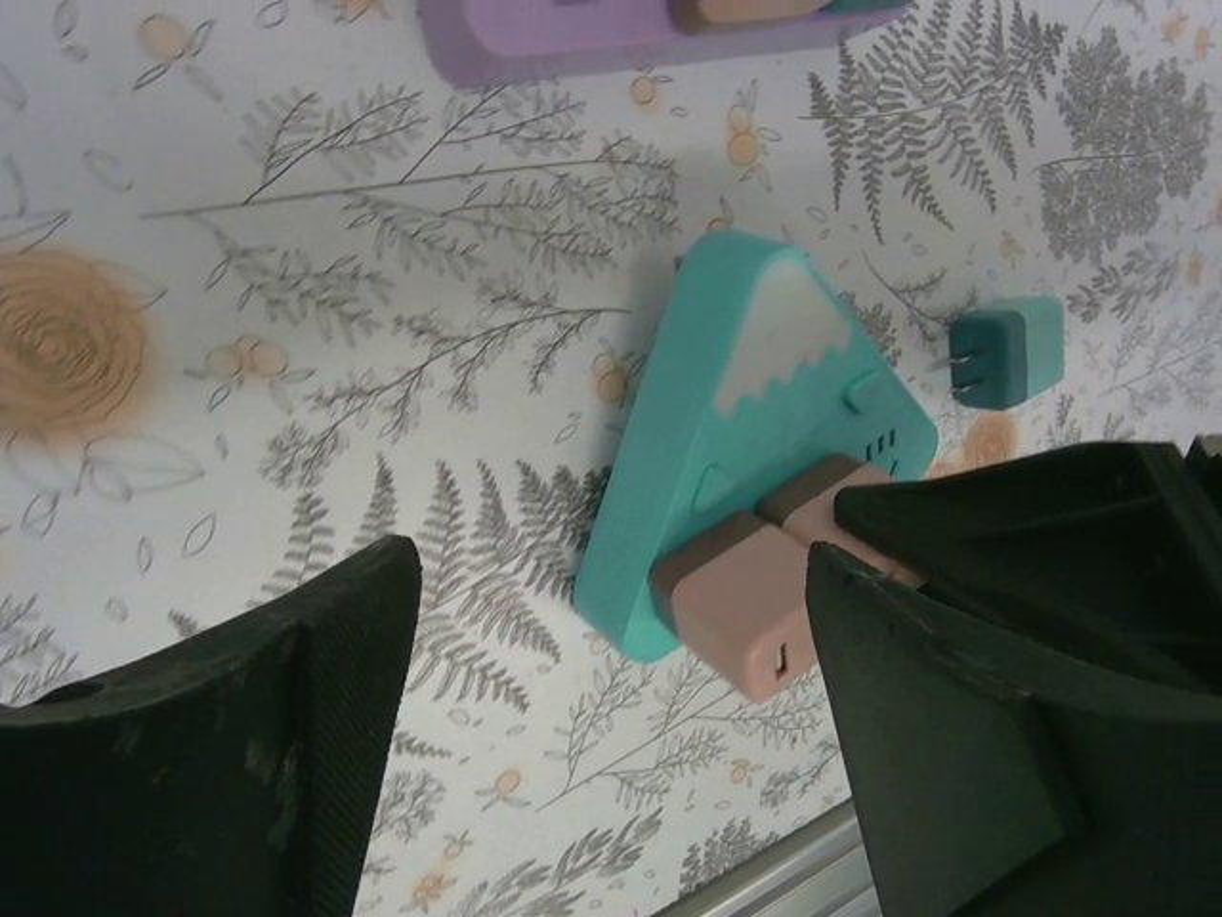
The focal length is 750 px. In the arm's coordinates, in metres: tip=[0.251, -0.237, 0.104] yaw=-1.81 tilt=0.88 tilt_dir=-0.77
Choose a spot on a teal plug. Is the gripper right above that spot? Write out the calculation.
Teal plug: pixel (1007, 348)
Where the gripper would land: (456, 485)
Offset right in the picture ~ 0.230 m
Offset up in the picture ~ 0.041 m
Picture right, in the arm's axes = (cos(yaw), sin(yaw)) = (cos(-1.81), sin(-1.81)) = (-0.237, -0.972)
Picture up, in the arm's axes = (-sin(yaw), cos(yaw)) = (0.972, -0.237)
Move = offset right * picture right + offset up * picture up = 0.230 * (-0.237, -0.972) + 0.041 * (0.972, -0.237) = (-0.015, -0.233) m
Goal = tip + move = (0.251, -0.237) + (-0.015, -0.233) = (0.236, -0.470) m
Distance to move = sqrt((-0.015)**2 + (-0.233)**2) = 0.233 m
Lined up (within 0.02 m)? 0.233 >= 0.02, so no
